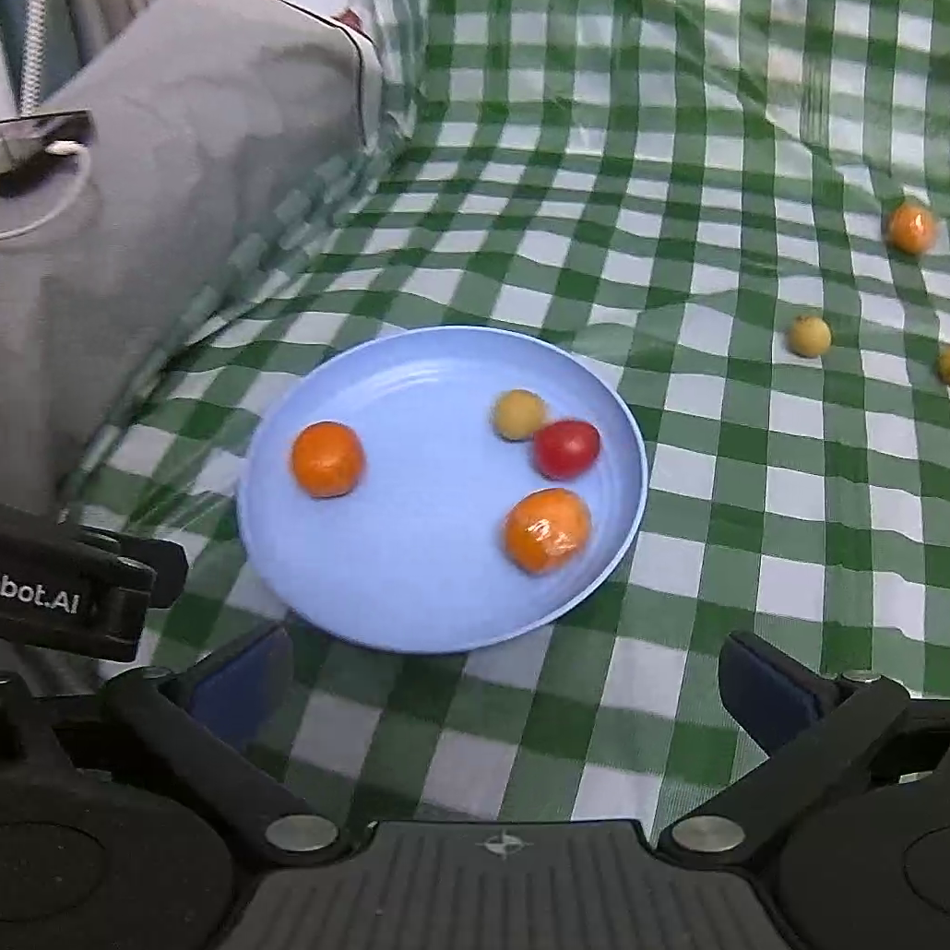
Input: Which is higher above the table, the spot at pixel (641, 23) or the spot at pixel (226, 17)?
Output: It's the spot at pixel (226, 17).
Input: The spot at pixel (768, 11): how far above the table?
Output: It's 13.2 cm up.
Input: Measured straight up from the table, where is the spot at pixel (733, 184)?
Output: It's 0.0 cm up.
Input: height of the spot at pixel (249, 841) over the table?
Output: It's 21.8 cm up.
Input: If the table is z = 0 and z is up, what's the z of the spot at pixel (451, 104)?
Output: Its height is 2.7 cm.
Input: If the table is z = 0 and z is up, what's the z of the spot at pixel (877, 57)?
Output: It's 11.3 cm up.
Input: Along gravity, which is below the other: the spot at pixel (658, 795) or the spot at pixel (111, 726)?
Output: It's the spot at pixel (658, 795).
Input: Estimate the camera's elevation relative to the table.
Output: The camera is at 28.1 cm.
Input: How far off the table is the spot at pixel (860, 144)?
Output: It's 3.6 cm up.
